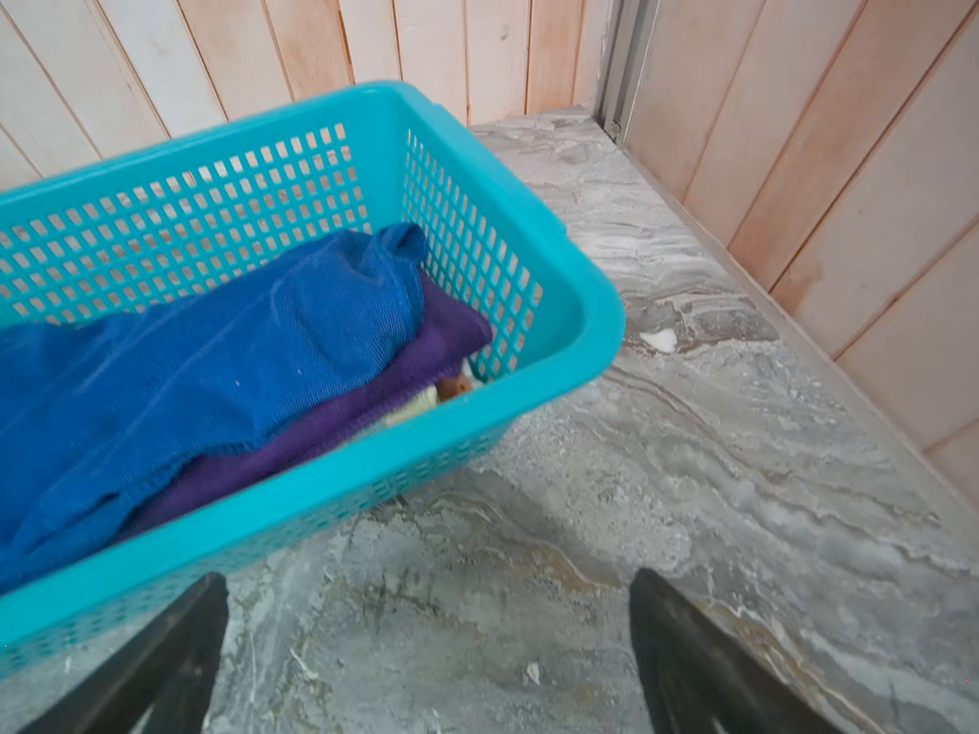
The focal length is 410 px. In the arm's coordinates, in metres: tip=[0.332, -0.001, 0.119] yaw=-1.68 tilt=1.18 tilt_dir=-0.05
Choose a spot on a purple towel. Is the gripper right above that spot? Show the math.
Purple towel: at (377, 407)
Where the gripper would land: (459, 659)
Offset right in the picture ≈ -0.030 m
Offset up in the picture ≈ 0.090 m
Picture right, in the arm's axes = (cos(yaw), sin(yaw)) = (cos(-1.68), sin(-1.68)) = (-0.109, -0.994)
Picture up, in the arm's axes = (-sin(yaw), cos(yaw)) = (0.994, -0.109)
Move = offset right * picture right + offset up * picture up = -0.030 * (-0.109, -0.994) + 0.090 * (0.994, -0.109) = (0.093, 0.020) m
New position = tip + move = (0.332, -0.001) + (0.093, 0.020) = (0.425, 0.019) m
Distance to move = sqrt(0.093^2 + 0.020^2) = 0.095 m
Lined up (within 0.02 m)? 0.095 >= 0.02, so no
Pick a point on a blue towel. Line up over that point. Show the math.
Blue towel: at (155, 394)
Where the gripper would land: (459, 659)
Offset right in the picture ≈ -0.133 m
Offset up in the picture ≈ 0.093 m
Picture right, in the arm's axes = (cos(yaw), sin(yaw)) = (cos(-1.68), sin(-1.68)) = (-0.109, -0.994)
Picture up, in the arm's axes = (-sin(yaw), cos(yaw)) = (0.994, -0.109)
Move = offset right * picture right + offset up * picture up = -0.133 * (-0.109, -0.994) + 0.093 * (0.994, -0.109) = (0.107, 0.122) m
New position = tip + move = (0.332, -0.001) + (0.107, 0.122) = (0.439, 0.121) m
Distance to move = sqrt(0.107^2 + 0.122^2) = 0.162 m
Lined up to begin with (within 0.02 m)? 0.162 >= 0.02, so no
